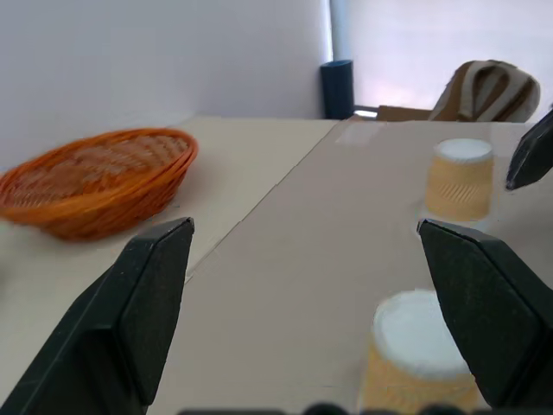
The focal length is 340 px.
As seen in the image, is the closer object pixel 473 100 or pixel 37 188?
pixel 37 188

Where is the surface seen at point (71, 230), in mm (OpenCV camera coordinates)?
(-242, 24, 399)

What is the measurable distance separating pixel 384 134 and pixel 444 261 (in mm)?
548

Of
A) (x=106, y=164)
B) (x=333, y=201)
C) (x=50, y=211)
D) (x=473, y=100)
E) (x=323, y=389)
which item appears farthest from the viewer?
(x=473, y=100)

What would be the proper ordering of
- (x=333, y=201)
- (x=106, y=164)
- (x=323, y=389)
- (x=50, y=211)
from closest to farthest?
(x=323, y=389)
(x=50, y=211)
(x=333, y=201)
(x=106, y=164)

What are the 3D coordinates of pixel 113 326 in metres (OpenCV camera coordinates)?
(-0.028, 0.020, 0.058)

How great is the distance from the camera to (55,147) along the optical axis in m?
0.579

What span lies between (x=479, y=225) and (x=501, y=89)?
1.015 m

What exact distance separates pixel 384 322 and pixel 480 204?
0.722 feet

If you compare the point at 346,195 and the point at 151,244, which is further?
the point at 346,195

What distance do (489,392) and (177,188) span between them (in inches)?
19.63

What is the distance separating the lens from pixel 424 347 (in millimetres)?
160

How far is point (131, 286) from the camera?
6.4 centimetres

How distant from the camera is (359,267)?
1.085 feet

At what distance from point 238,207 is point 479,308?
40.2 centimetres

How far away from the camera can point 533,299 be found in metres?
0.062

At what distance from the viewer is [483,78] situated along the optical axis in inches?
44.38

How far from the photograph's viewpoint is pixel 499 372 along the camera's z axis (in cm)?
6.8

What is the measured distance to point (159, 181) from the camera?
1.375ft

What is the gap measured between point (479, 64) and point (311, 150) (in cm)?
87.6

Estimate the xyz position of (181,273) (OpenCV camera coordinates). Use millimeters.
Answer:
(-26, 17, 92)

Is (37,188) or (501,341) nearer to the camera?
(501,341)

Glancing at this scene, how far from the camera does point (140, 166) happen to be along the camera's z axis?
569 millimetres
